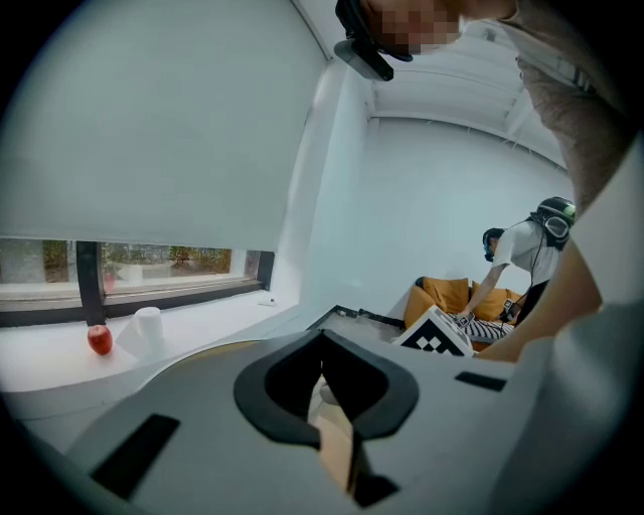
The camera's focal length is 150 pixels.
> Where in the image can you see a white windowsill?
(221,310)
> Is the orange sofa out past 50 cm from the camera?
yes
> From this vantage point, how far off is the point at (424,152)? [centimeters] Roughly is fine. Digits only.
149
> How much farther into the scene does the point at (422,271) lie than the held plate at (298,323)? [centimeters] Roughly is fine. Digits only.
held plate not found
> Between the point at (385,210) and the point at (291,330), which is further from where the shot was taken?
point at (385,210)
